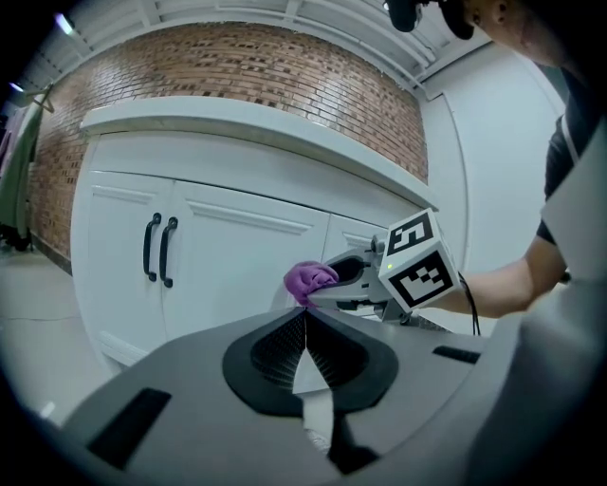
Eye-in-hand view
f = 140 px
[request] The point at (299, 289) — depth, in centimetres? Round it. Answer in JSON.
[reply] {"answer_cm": 21}
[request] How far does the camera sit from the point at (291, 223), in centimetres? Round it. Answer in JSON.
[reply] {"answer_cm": 25}
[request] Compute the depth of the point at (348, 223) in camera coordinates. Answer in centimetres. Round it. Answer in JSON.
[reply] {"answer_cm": 28}
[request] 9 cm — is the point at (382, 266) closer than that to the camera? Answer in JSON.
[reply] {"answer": false}
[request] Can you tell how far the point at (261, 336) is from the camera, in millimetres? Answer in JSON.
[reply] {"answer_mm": 63}
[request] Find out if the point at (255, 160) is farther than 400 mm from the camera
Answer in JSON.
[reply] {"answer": false}
